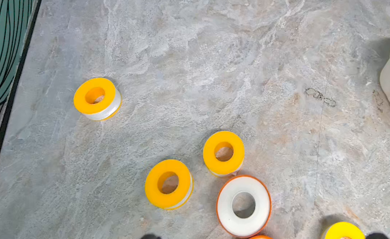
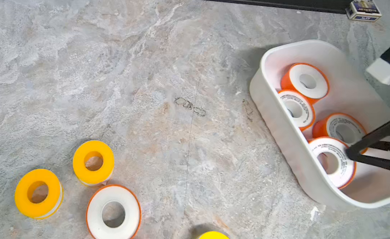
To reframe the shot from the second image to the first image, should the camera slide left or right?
left
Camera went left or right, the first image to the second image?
right
